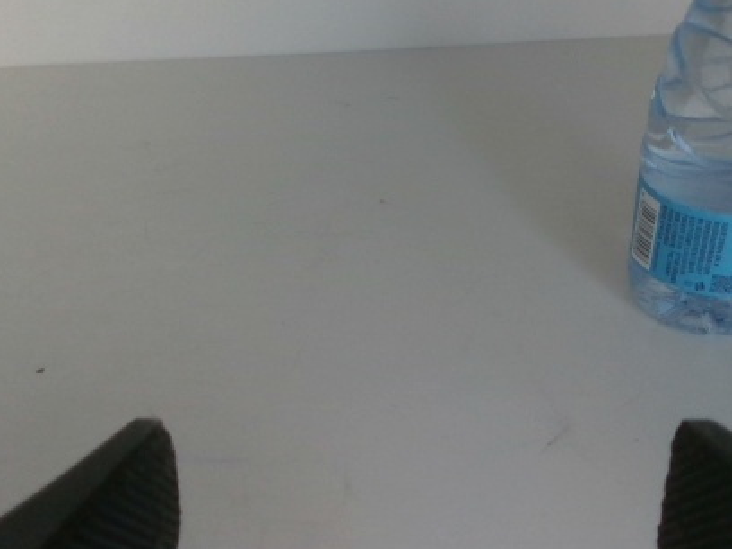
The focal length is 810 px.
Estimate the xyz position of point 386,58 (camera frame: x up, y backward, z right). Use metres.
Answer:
(0.161, -0.601, 0.015)

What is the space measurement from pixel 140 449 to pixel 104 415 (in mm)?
236

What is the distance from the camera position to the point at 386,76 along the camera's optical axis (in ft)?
1.883

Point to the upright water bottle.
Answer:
(731, 140)

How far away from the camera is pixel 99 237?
0.427m

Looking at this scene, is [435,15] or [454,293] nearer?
[454,293]

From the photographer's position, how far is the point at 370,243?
0.410 m

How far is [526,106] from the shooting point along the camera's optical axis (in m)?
0.522

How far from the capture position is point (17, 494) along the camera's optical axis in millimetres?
296

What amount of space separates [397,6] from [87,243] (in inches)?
11.77

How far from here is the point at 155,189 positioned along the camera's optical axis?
0.465m

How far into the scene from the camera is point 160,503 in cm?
11.1

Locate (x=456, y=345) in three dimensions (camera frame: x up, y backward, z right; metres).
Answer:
(-0.030, -0.344, 0.038)

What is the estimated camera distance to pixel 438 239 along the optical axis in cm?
40.8

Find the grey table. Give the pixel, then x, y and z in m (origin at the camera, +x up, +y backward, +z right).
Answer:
(275, 239), at (0.018, -0.416, -0.046)

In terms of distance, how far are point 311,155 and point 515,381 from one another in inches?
8.64

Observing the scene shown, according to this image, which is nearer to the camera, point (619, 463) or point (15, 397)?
point (619, 463)

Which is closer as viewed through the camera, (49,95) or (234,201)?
(234,201)

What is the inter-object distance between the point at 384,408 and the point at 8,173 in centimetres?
30.3
